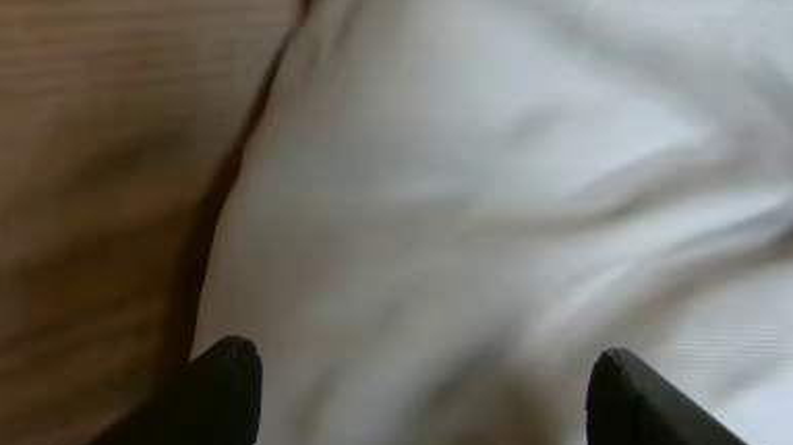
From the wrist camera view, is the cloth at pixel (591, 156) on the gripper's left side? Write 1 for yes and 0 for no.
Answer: 0
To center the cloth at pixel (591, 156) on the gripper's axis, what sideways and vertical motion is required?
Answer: right: 0.049 meters / down: 0.022 meters
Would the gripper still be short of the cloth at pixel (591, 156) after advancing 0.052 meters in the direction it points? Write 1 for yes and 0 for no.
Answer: 1
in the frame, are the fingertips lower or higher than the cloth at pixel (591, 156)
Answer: lower
